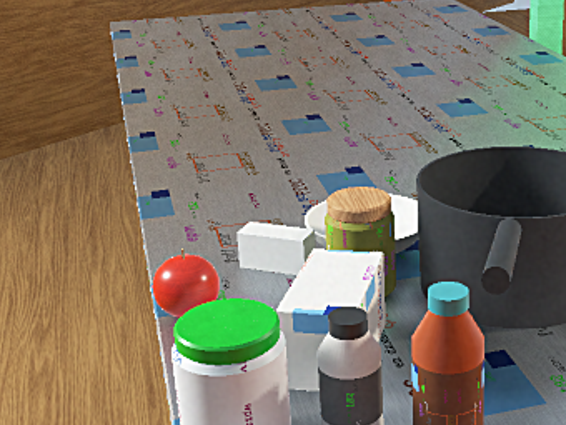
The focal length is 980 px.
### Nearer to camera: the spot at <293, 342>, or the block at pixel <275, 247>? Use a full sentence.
Depth-wise, of the spot at <293, 342> and the block at pixel <275, 247>, the nearer is the spot at <293, 342>.

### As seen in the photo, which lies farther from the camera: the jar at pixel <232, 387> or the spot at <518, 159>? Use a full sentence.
Given the jar at pixel <232, 387> and the spot at <518, 159>, the farther one from the lens is the spot at <518, 159>.

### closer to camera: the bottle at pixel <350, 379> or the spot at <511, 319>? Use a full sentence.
In the comparison between the bottle at pixel <350, 379> and the spot at <511, 319>, the closer to the camera is the bottle at pixel <350, 379>.

